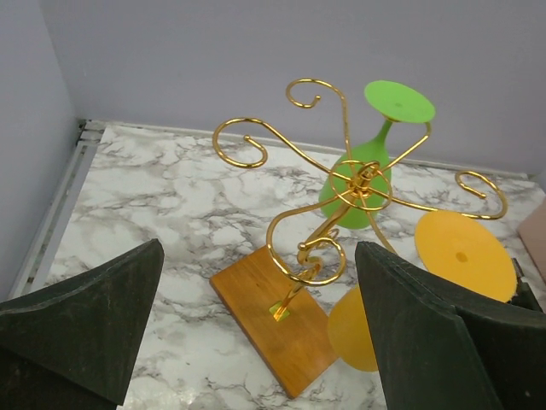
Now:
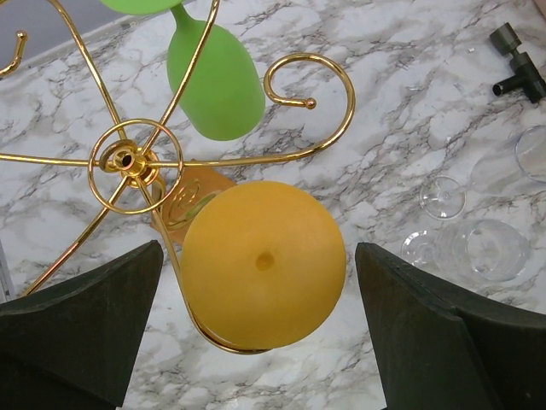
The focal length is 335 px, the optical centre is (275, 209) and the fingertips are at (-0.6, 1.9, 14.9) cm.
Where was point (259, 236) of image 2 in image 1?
[459, 241]
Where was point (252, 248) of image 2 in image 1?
[454, 247]
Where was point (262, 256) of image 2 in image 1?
[459, 253]
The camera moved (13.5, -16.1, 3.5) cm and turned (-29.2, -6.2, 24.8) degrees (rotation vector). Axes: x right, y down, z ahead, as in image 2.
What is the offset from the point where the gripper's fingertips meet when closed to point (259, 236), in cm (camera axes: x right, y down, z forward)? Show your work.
Match in image 1: (459, 241)
Lens distortion: small
Without the rotation = (459, 241) rotated by (29.2, 6.2, -24.8) degrees = (498, -53)
Disparity in y = -53 - 236 = -289 px
Pixels from centre = -53 - 209 = -262 px
Depth = (focal length · move down - pixels from centre · move ahead) / disparity = (335 · (-16.1) - (-262) · 3.5) / (-289) = (-5393.5 - (-917)) / (-289) = -4476.5 / (-289) = 15.5 cm
Right of the camera = (x - centre x) · depth / focal length = (259 - 275) · 15.5 / 335 = -0.7 cm
Down from the camera = (y - centre y) · depth / focal length = (236 - 209) · 15.5 / 335 = 1.2 cm
From the fingertips = (right, down, depth) - fingertips = (-0.7, 1.2, 15.5) - (-0.6, 1.9, 14.9) = (-0.1, -0.7, 0.6) cm
Between the fingers? maybe
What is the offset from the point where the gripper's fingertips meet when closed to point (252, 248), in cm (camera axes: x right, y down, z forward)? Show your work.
Match in image 1: (454, 247)
Lens distortion: small
Without the rotation = (454, 247) rotated by (29.2, 6.2, -24.8) degrees = (492, -41)
Disparity in y = -41 - 248 = -289 px
Pixels from centre = -41 - 209 = -250 px
Depth = (focal length · move down - pixels from centre · move ahead) / disparity = (335 · (-16.1) - (-250) · 3.5) / (-289) = (-5393.5 - (-875)) / (-289) = -4518.5 / (-289) = 15.6 cm
Right of the camera = (x - centre x) · depth / focal length = (252 - 275) · 15.6 / 335 = -1.1 cm
Down from the camera = (y - centre y) · depth / focal length = (248 - 209) · 15.6 / 335 = 1.8 cm
From the fingertips = (right, down, depth) - fingertips = (-1.1, 1.8, 15.6) - (-0.6, 1.9, 14.9) = (-0.5, -0.1, 0.7) cm
Between the fingers? yes
